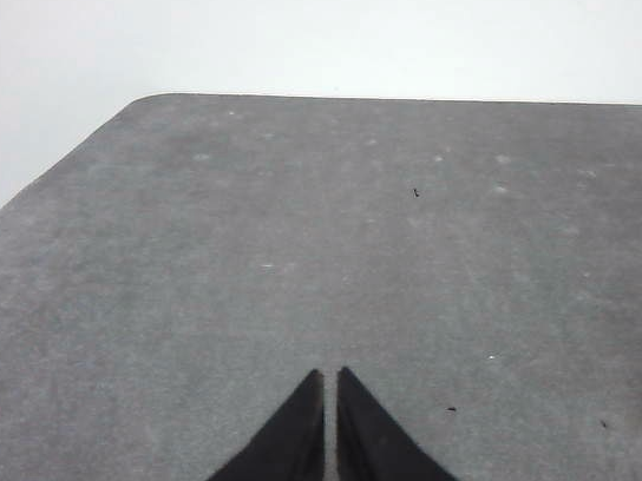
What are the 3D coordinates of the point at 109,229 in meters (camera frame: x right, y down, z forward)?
(-0.164, -0.009, 0.421)

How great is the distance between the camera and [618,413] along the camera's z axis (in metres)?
0.263

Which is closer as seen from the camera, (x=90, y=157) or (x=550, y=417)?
(x=550, y=417)

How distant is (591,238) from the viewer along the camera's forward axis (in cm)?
40.8

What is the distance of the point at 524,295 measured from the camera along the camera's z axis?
0.347 meters

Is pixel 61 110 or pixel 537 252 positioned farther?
pixel 61 110

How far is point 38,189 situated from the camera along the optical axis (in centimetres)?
48.2

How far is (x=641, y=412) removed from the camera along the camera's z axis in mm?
264

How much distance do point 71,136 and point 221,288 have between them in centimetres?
51.4

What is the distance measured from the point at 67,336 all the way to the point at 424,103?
530mm

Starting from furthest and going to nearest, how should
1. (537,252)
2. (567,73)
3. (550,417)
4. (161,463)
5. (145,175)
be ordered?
1. (567,73)
2. (145,175)
3. (537,252)
4. (550,417)
5. (161,463)

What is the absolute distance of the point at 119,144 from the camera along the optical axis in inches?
22.68

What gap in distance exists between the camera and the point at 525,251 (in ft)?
1.289

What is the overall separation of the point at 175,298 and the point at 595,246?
304 mm

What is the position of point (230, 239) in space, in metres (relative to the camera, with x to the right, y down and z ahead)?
(-0.068, 0.000, 0.408)

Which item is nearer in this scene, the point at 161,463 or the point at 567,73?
the point at 161,463

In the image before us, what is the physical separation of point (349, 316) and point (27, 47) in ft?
1.990

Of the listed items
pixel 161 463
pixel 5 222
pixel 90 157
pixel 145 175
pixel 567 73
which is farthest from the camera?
pixel 567 73

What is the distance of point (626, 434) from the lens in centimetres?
25.2

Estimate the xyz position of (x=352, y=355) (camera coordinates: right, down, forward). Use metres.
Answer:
(0.018, 0.065, 0.298)

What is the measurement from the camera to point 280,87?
716mm

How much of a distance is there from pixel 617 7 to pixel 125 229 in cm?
61.1

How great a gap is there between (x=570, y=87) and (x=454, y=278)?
45.8 centimetres
